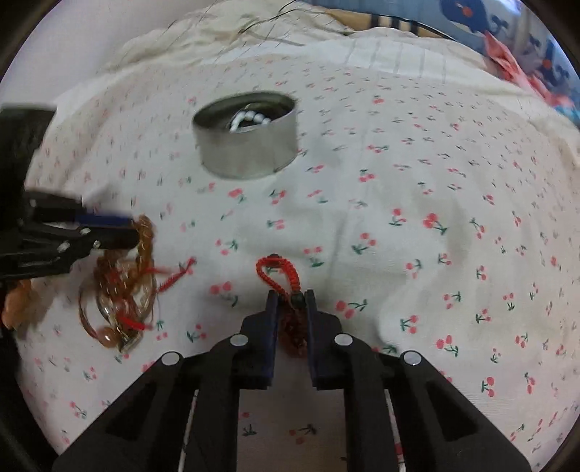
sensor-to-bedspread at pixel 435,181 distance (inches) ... 6.0
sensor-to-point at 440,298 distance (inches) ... 4.3
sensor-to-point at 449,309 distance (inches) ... 4.2
